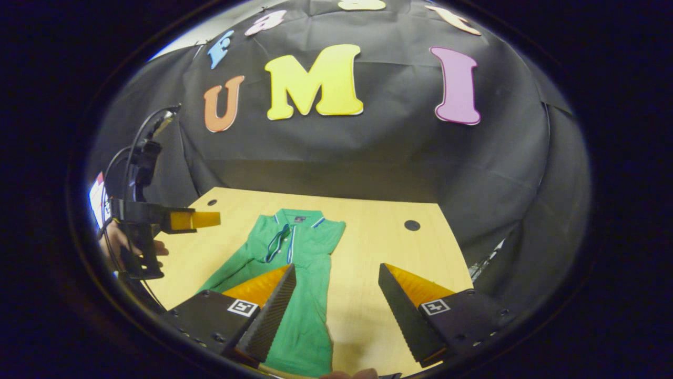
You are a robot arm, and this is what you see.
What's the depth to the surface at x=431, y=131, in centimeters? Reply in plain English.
Along the camera's viewing axis, the surface at x=431, y=131 is 41 centimeters out.

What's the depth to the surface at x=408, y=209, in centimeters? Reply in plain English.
Along the camera's viewing axis, the surface at x=408, y=209 is 58 centimeters out.

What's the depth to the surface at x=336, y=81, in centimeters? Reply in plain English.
Along the camera's viewing axis, the surface at x=336, y=81 is 40 centimeters out.

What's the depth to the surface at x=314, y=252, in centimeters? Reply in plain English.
Along the camera's viewing axis, the surface at x=314, y=252 is 41 centimeters out.

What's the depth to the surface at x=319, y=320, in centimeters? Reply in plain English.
Along the camera's viewing axis, the surface at x=319, y=320 is 24 centimeters out.

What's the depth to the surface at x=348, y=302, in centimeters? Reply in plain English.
Along the camera's viewing axis, the surface at x=348, y=302 is 29 centimeters out.

